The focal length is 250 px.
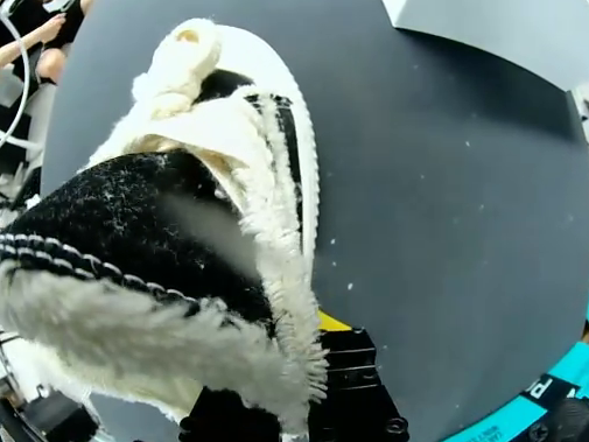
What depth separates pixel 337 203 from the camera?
145 mm

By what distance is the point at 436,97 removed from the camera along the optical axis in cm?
14.3

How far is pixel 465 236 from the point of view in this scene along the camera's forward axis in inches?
5.63

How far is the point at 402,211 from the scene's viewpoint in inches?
5.69

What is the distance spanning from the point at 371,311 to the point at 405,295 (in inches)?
0.97

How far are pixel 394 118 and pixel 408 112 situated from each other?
1.3 cm

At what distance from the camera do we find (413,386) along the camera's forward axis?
0.469 feet

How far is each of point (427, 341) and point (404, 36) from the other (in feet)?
0.77

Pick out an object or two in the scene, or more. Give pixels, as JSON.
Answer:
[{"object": "shoe", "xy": [179, 233]}]

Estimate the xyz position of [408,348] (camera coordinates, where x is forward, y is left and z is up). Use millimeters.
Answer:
(144, -80, -89)

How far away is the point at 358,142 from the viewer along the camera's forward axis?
0.476 ft

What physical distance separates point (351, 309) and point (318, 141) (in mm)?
106

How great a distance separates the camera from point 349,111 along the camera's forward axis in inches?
5.70

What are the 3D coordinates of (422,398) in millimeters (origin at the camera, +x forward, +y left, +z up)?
(143, -104, -145)

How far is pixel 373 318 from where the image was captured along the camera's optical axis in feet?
0.47
